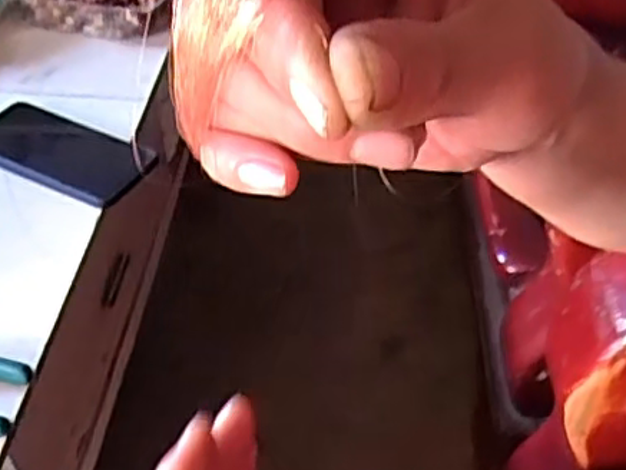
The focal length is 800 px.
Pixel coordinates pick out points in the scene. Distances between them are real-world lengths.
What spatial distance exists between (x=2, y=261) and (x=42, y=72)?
0.234 meters

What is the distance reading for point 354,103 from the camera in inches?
5.65

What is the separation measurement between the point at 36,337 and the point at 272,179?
43.1 cm

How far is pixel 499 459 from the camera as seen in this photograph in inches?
34.64

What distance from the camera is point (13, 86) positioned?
75.9 cm

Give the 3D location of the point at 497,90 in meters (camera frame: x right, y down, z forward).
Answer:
(0.041, -0.032, 0.174)

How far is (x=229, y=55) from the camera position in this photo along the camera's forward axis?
0.534 ft

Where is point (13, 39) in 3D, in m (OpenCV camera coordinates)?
(-0.291, -0.193, 0.810)

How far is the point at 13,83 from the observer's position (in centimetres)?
76.2

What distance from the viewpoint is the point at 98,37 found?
2.706ft

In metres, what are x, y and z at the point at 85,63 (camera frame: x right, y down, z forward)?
(-0.219, -0.167, 0.796)

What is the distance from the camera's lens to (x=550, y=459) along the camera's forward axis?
2.063ft

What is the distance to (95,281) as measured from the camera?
0.863 m

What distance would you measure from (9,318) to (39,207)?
12.8 cm

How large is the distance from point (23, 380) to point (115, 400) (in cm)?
39.1

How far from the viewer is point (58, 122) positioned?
0.733 m
